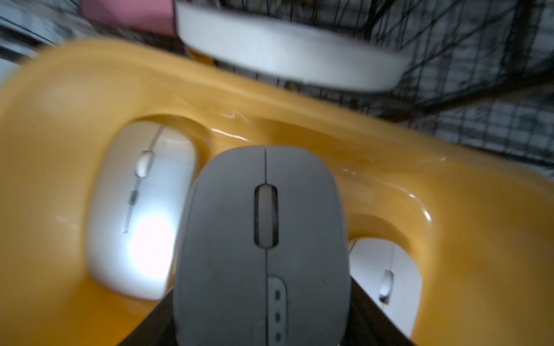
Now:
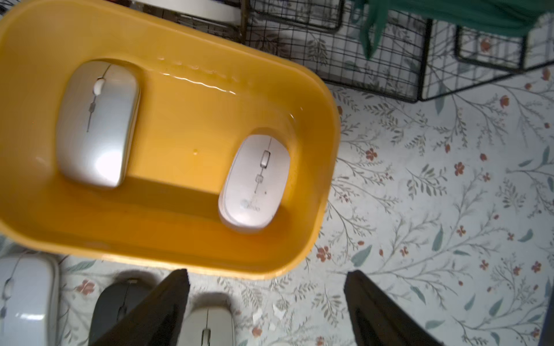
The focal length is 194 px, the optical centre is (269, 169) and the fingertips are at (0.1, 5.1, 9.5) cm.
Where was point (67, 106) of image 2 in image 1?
[102, 190]
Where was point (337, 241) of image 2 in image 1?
out of view
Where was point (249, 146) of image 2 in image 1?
[361, 259]
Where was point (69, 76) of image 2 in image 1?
[107, 144]
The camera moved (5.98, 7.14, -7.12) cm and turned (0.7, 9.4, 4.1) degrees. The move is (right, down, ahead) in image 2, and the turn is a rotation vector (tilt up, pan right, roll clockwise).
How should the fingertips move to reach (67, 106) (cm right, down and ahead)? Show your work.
Same point in image 1: (102, 190)
Lens distortion: small
With the camera's turn undone = (102, 190) rotated by (-0.7, -9.4, -4.1) degrees = (39, 212)
Shift in y = 212 - 106 = 106 px
Pixels from centre = 212 - 169 = 43 px
Depth = (focal length * move down - pixels from centre * move ahead) / shift = (194 * 7.14 - 43 * (-7.12)) / 106 = (1385.16 - (-306.16)) / 106 = 1691.32 / 106 = 16.0 cm
Right of the camera ≈ -16.6 cm
Down from the camera ≈ -4.8 cm
Offset = (right, down, depth) - fingertips = (-16.6, -4.8, 16.0) - (0.1, 5.1, 9.5) = (-16.7, -9.9, 6.5) cm
Between the fingers? no
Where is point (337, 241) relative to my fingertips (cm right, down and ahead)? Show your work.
Same point in image 1: out of view, so can't triangulate
Estimated depth ≈ 24.4 cm
Right of the camera ≈ 8.6 cm
Down from the camera ≈ 8.4 cm
Offset = (right, down, depth) - fingertips = (8.6, 8.4, 24.4) - (0.1, 5.1, 9.5) = (8.5, 3.3, 14.9) cm
Between the fingers? no
